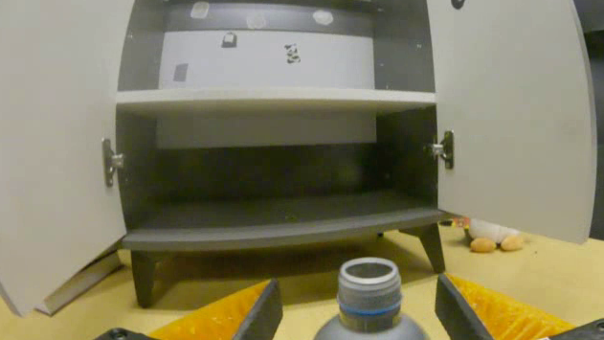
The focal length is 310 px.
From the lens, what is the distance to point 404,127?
0.523 meters

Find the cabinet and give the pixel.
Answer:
(273, 85)

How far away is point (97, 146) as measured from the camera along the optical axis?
278mm

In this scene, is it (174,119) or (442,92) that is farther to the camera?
(174,119)

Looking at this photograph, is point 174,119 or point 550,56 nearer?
point 550,56

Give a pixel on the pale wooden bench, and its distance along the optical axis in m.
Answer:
[592, 277], 0.303 m

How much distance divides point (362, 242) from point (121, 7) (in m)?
0.652

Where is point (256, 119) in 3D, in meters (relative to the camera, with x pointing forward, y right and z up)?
(0.611, -0.096, 0.115)

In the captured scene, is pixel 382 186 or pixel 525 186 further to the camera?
pixel 382 186

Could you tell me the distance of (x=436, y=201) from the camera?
1.467 ft

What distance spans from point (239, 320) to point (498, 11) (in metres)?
0.409

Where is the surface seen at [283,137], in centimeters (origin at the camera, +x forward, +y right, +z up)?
(62.7, -3.8, 7.5)

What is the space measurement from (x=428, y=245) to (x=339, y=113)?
0.326m

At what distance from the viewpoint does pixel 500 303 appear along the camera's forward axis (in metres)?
0.099

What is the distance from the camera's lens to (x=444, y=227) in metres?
0.684

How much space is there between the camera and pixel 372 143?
663 millimetres

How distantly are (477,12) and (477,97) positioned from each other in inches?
5.14

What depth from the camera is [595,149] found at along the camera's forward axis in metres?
0.180

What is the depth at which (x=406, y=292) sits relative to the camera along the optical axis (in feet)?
1.380
